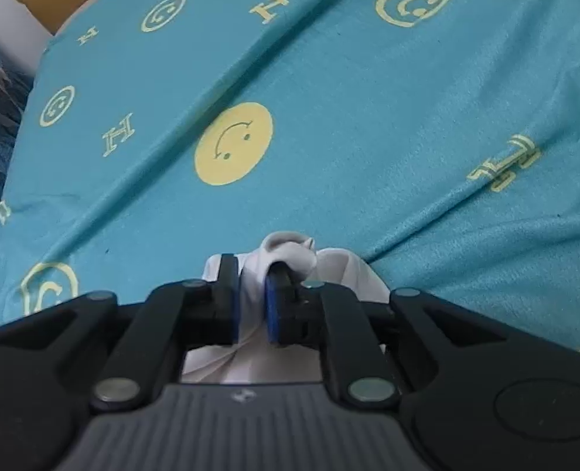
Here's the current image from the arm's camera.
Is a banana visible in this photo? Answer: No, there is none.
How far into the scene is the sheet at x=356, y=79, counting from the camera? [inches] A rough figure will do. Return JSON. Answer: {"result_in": 11}
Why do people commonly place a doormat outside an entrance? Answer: A doormat allows people to wipe dirt and moisture from their shoes before entering.
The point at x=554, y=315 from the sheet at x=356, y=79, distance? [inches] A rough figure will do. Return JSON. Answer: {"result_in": 8}
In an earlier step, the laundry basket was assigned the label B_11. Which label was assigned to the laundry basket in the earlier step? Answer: The laundry basket was assigned the label B_11.
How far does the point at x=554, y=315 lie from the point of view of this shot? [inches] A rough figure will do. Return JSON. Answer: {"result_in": 6}
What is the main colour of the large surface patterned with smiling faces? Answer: The surface is mainly teal blue.
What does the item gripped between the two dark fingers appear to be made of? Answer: Soft fabric
